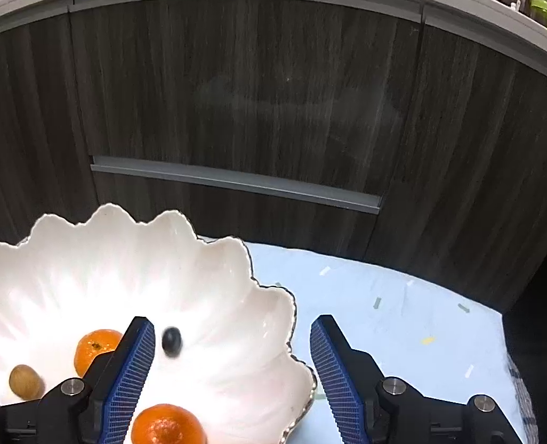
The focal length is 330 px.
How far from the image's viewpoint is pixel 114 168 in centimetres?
60.4

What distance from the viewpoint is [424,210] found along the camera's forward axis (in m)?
0.562

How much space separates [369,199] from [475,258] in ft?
0.932

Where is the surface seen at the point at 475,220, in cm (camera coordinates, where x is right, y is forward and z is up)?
(39.5, 55.1, 0.8)

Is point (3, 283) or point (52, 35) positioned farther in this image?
point (52, 35)

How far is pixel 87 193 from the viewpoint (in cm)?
65.8

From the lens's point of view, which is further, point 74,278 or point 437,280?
point 437,280

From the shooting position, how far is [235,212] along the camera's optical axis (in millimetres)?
628

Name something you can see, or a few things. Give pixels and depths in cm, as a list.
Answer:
- dark berry-like fruit (172,340): 23.4 cm

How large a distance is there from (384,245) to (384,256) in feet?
0.096

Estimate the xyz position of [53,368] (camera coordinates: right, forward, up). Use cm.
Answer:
(-17.1, 19.7, -11.6)

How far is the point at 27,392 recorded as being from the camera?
15.6cm

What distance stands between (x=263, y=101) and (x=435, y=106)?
0.278 m

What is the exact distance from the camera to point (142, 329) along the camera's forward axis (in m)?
0.101

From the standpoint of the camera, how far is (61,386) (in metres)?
0.064

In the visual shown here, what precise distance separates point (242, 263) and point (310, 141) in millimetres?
341

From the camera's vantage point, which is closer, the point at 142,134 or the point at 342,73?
the point at 342,73

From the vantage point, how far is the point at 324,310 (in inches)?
11.38
